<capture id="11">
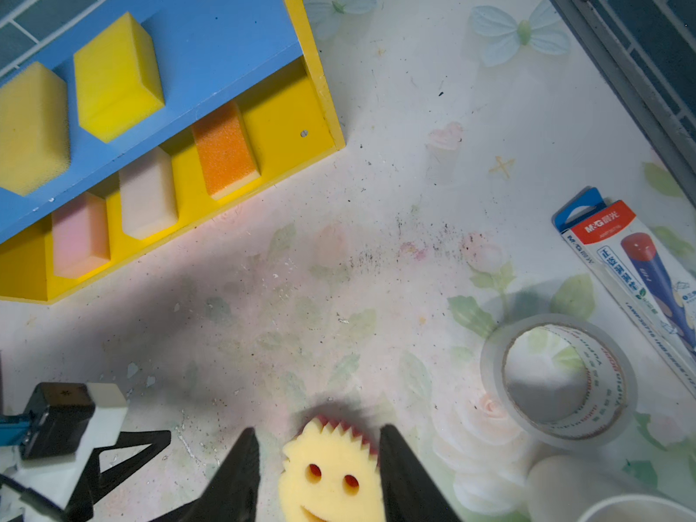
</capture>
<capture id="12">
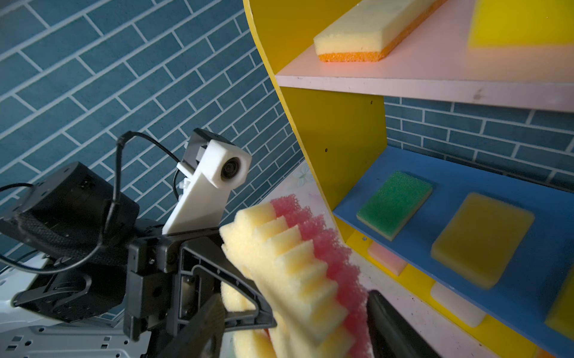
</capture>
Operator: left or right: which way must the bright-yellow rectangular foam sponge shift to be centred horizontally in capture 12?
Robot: Left.
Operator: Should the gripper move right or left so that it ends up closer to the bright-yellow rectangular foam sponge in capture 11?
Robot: Left.
